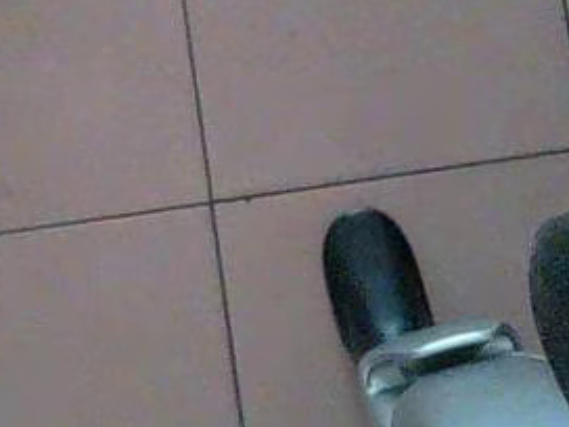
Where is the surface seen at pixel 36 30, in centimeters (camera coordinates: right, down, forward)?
(-21.4, -15.8, 71.3)

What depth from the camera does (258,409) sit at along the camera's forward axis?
706 millimetres

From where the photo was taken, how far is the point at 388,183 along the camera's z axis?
698mm

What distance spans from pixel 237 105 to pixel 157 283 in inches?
6.37

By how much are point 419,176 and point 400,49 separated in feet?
0.342

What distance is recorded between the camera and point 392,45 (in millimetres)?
696

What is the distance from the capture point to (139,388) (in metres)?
0.710

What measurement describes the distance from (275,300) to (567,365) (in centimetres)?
60.5

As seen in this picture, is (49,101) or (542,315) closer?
(542,315)

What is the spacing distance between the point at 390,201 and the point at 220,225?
139 mm

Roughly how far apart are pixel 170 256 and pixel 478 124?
0.271 metres

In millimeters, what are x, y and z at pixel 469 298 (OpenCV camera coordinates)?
(145, 66, 694)

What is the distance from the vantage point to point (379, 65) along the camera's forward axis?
27.44 inches

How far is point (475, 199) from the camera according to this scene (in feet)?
2.276

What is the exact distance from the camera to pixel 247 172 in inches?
27.70

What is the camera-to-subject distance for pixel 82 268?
71.1 centimetres

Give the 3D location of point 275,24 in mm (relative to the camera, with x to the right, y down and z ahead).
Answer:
(-8, -157, 702)

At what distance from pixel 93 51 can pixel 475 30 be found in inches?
12.44

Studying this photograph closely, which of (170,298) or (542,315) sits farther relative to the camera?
(170,298)

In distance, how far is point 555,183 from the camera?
27.09 inches
